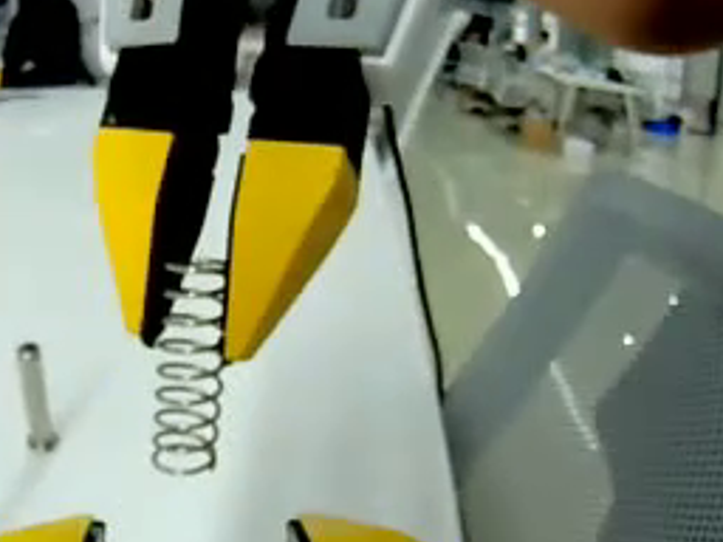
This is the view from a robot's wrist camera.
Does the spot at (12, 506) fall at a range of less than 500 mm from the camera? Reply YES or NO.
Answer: YES
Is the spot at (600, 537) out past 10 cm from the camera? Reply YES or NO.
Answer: YES
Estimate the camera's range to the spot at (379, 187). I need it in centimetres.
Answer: 75.2 cm
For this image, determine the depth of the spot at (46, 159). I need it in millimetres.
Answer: 750 mm
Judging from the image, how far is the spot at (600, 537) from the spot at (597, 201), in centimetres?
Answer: 16.6 cm
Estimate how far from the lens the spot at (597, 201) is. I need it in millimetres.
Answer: 305 mm
